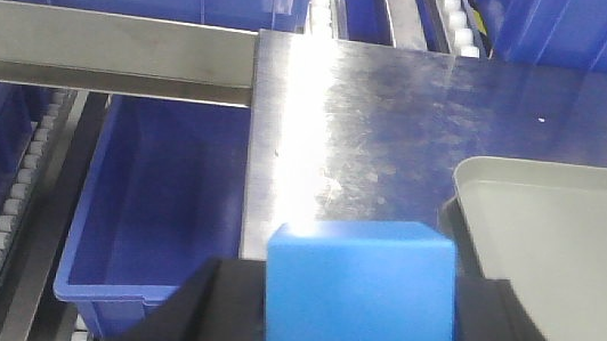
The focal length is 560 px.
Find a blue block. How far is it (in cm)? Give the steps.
Pixel: (361, 292)
Opposite edges: (267, 322), (451, 327)
Apparent size = √((451 − 267)² + (327 − 322)²) = 184 px
Actual size ≈ 3.2 cm
Distance = focal length × actual size ÷ apparent size = 560 × 3.2 ÷ 184 = 9.7 cm
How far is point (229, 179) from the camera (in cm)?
115.2
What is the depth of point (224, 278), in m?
0.108
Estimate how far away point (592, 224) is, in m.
0.384
